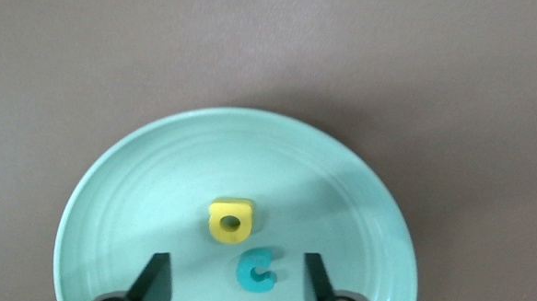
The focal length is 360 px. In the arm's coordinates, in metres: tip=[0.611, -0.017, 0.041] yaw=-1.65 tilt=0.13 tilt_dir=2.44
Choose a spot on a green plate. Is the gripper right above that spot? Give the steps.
Green plate: at (145, 158)
Where the gripper would land: (245, 231)
Gap right in the picture ≈ -0.054 m
Gap up in the picture ≈ 0.043 m
Picture right, in the arm's axes = (cos(yaw), sin(yaw)) = (cos(-1.65), sin(-1.65)) = (-0.079, -0.997)
Picture up, in the arm's axes = (-sin(yaw), cos(yaw)) = (0.997, -0.079)
Move = gap right × picture right + gap up × picture up = -0.054 × (-0.079, -0.997) + 0.043 × (0.997, -0.079) = (0.047, 0.050) m
Target = tip + move = (0.611, -0.017) + (0.047, 0.050) = (0.658, 0.033) m
Distance to move = √(0.047² + 0.050²) = 0.069 m
Lined up (within 0.02 m)? 0.069 ≥ 0.02, so no
